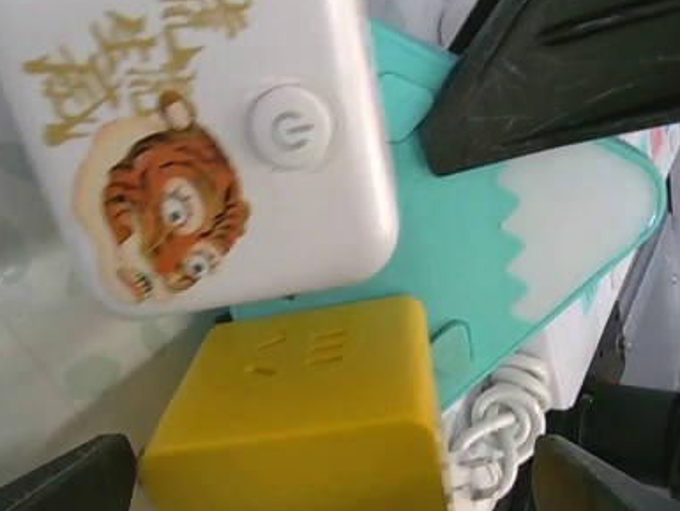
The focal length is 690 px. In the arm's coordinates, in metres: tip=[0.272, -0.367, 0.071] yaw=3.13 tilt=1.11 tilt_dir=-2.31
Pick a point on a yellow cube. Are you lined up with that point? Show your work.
Yellow cube: at (315, 469)
Going straight down, the gripper lands at: (330, 448)
Offset right in the picture ≈ -0.015 m
Offset up in the picture ≈ 0.002 m
Picture right, in the arm's axes = (cos(yaw), sin(yaw)) = (cos(3.13), sin(3.13)) = (-1.000, 0.012)
Picture up, in the arm's axes = (-sin(yaw), cos(yaw)) = (-0.012, -1.000)
Move = offset right · picture right + offset up · picture up = -0.015 · (-1.000, 0.012) + 0.002 · (-0.012, -1.000) = (0.015, -0.002) m
Target = tip + move = (0.272, -0.367) + (0.015, -0.002) = (0.287, -0.369) m
Length of the move = √(0.015² + (-0.002)²) = 0.015 m
Lined up (within 0.02 m)? 0.015 < 0.02, so yes
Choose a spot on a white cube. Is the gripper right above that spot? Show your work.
White cube: at (188, 117)
Going straight down, the gripper lands at: (330, 448)
Offset right in the picture ≈ -0.042 m
Offset up in the picture ≈ 0.062 m
Picture right, in the arm's axes = (cos(yaw), sin(yaw)) = (cos(3.13), sin(3.13)) = (-1.000, 0.012)
Picture up, in the arm's axes = (-sin(yaw), cos(yaw)) = (-0.012, -1.000)
Move = offset right · picture right + offset up · picture up = -0.042 · (-1.000, 0.012) + 0.062 · (-0.012, -1.000) = (0.041, -0.063) m
Target = tip + move = (0.272, -0.367) + (0.041, -0.063) = (0.313, -0.430) m
Length of the move = √(0.041² + (-0.063)²) = 0.075 m
Lined up (within 0.02 m)? 0.075 ≥ 0.02, so no
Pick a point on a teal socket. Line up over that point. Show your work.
Teal socket: at (571, 250)
Going straight down, the gripper lands at: (330, 448)
Offset right in the picture ≈ 0.059 m
Offset up in the picture ≈ 0.044 m
Picture right, in the arm's axes = (cos(yaw), sin(yaw)) = (cos(3.13), sin(3.13)) = (-1.000, 0.012)
Picture up, in the arm's axes = (-sin(yaw), cos(yaw)) = (-0.012, -1.000)
Move = offset right · picture right + offset up · picture up = 0.059 · (-1.000, 0.012) + 0.044 · (-0.012, -1.000) = (-0.060, -0.043) m
Target = tip + move = (0.272, -0.367) + (-0.060, -0.043) = (0.212, -0.410) m
Length of the move = √((-0.060)² + (-0.043)²) = 0.074 m
Lined up before the move (within 0.02 m)? 0.074 ≥ 0.02, so no
